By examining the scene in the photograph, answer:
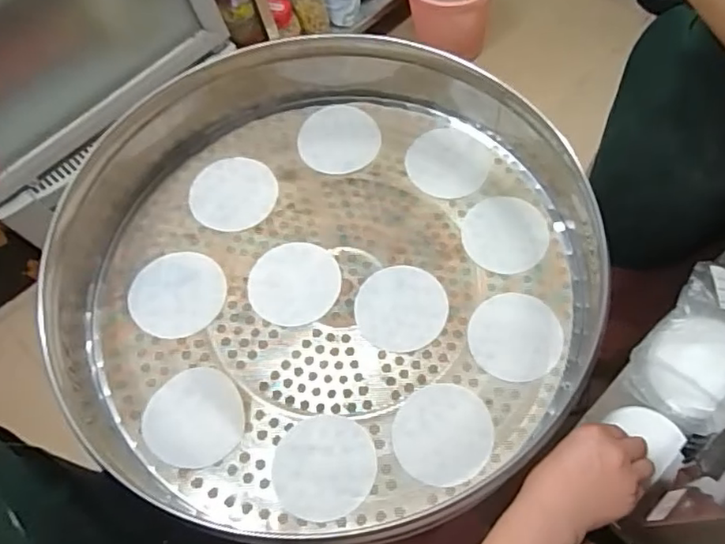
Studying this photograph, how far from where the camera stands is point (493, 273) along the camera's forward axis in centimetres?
60.4

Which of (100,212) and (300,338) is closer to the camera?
(300,338)

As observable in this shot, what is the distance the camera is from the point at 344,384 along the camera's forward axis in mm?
569

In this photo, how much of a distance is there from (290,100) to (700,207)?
20.60 inches

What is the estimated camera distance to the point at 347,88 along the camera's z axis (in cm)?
72.1

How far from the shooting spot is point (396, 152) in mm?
686

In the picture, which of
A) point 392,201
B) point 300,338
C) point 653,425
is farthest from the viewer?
point 392,201

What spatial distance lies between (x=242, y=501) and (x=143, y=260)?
27.7 cm

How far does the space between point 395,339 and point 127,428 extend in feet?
0.88

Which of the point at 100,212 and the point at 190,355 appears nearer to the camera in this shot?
the point at 190,355

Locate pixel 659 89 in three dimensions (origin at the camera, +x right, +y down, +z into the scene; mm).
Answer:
(329, -202, 612)

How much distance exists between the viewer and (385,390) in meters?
0.56

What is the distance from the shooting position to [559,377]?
1.781ft

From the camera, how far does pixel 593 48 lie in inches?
64.88

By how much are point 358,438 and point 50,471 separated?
0.26 meters

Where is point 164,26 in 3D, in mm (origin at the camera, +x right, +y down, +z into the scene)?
(-426, -536, 1377)

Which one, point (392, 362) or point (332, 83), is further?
point (332, 83)

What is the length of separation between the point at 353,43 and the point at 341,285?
0.892ft

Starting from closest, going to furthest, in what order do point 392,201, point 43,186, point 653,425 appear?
point 653,425 < point 392,201 < point 43,186

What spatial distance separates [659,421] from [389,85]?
0.49 m

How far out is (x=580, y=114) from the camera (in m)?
1.63

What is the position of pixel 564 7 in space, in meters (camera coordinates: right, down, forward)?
(0.614, -0.799, 1.728)

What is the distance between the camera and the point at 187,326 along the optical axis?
60.7 centimetres
